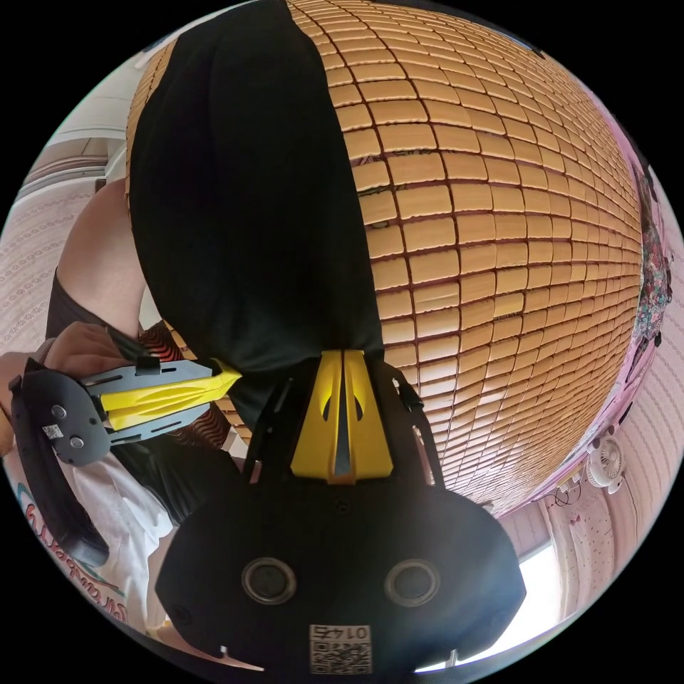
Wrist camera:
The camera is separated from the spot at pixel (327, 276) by 0.116 m.
